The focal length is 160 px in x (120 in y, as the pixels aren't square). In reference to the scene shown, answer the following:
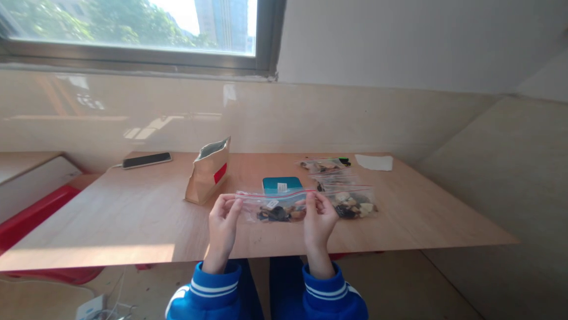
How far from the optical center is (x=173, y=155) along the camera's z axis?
2.017 feet

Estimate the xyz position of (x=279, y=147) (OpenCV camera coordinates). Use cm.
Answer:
(-2.4, -7.0, 71.0)

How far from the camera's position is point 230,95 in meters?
1.167

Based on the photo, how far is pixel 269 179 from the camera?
1.768ft

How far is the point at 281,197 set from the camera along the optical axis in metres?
0.304

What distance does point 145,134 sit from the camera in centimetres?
183.8

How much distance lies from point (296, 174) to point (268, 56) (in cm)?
51.5

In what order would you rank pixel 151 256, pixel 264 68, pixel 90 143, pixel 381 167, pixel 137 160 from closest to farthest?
pixel 151 256 → pixel 264 68 → pixel 137 160 → pixel 381 167 → pixel 90 143

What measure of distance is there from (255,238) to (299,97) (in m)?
0.590

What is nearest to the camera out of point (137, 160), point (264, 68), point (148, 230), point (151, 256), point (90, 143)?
point (151, 256)

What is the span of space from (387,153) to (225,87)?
1.186 meters

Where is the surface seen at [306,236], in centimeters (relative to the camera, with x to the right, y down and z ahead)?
(3.8, 17.7, 27.4)

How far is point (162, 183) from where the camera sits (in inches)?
18.88

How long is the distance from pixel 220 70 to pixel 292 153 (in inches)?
19.29

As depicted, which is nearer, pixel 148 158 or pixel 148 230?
pixel 148 230

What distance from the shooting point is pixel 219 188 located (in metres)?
0.505

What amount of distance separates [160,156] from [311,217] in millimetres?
662

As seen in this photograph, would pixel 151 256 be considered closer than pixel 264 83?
Yes

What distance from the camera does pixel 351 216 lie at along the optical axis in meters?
0.463

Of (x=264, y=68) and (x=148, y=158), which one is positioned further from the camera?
(x=148, y=158)

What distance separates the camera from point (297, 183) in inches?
21.23

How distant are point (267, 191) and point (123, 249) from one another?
0.380 metres

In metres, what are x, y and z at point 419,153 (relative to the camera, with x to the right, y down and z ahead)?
(0.637, -0.038, 0.843)
